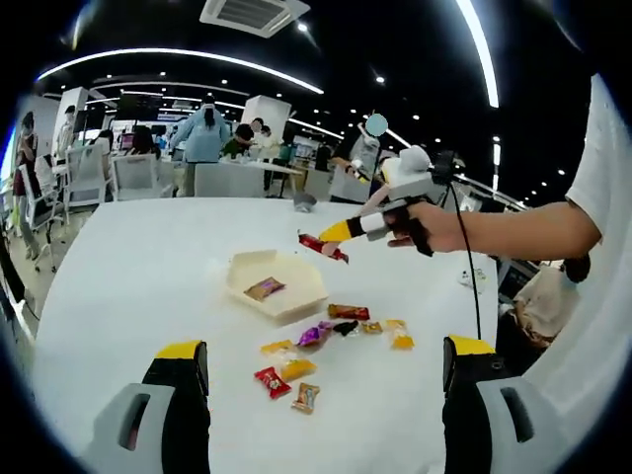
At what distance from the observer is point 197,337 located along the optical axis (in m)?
0.26

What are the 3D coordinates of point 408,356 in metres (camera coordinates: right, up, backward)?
(0.166, -0.217, -0.335)

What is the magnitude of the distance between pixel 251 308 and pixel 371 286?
1.123 ft

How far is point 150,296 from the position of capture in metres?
0.28

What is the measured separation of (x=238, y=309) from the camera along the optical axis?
1.151 feet

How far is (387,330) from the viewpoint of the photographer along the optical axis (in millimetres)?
403

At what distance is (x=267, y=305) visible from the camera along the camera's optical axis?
36.5cm

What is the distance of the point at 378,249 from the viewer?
2.982ft

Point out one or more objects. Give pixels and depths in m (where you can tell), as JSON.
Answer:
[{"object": "bar", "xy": [309, 241]}, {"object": "white table", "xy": [128, 267]}, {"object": "container", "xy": [286, 300], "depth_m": 0.399}]

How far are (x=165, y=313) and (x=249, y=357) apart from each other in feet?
0.55

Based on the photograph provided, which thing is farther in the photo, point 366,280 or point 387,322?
point 366,280

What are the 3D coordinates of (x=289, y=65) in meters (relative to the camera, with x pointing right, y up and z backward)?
(-0.601, 3.346, -2.836)

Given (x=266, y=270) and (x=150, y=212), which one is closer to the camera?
(x=266, y=270)

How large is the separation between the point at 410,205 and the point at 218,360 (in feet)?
1.21

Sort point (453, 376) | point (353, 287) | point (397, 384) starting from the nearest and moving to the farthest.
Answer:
1. point (453, 376)
2. point (397, 384)
3. point (353, 287)

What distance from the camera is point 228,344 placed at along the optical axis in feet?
0.89

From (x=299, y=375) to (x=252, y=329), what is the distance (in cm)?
11.4

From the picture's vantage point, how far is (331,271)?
0.60m
